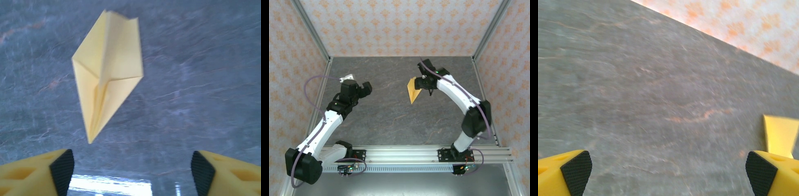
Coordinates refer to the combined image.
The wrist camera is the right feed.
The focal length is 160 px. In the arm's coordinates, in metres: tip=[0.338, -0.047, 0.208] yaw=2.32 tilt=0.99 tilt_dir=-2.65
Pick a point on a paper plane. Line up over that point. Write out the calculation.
Paper plane: at (781, 134)
Where the gripper would land: (625, 174)
Gap right in the image: about 0.353 m
Gap up in the image: about 0.091 m
Image right, in the arm's axes = (cos(yaw), sin(yaw)) = (cos(2.32), sin(2.32)) = (-0.681, 0.732)
Image up, in the arm's axes = (-sin(yaw), cos(yaw)) = (-0.732, -0.681)
Move = gap right * image right + gap up * image up = 0.353 * (-0.681, 0.732) + 0.091 * (-0.732, -0.681) = (-0.307, 0.196) m
Goal = tip + move = (0.338, -0.047) + (-0.307, 0.196) = (0.031, 0.149) m
Length of the move = sqrt((-0.307)^2 + 0.196^2) = 0.364 m
Lined up before the move (within 0.02 m)? 0.364 >= 0.02, so no
